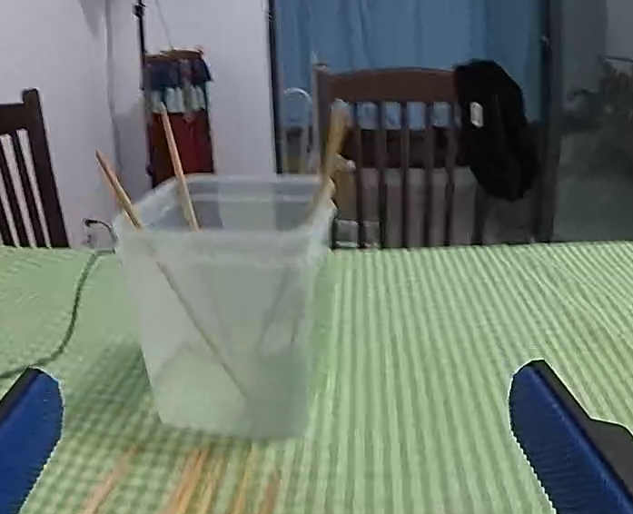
From the lens, the surface at (582, 204) is about 2237 mm away.
The extra depth of the surface at (632, 40) over the surface at (242, 188) is 1413 mm.
Looking at the surface at (390, 95) and the surface at (232, 499), what sits nearer the lens is the surface at (232, 499).
From the viewpoint of this photo, the surface at (140, 52) is 1773 mm away.
The straight-line distance between the surface at (632, 40) and the surface at (140, 52) is 1929 mm.
The surface at (207, 466) appears at a camera distance of 395 mm.
A string stretched from the surface at (582, 204) to the surface at (207, 466) would measure 2250 mm.
Straight-line distance, the surface at (232, 499) to the surface at (390, 95): 997 mm.
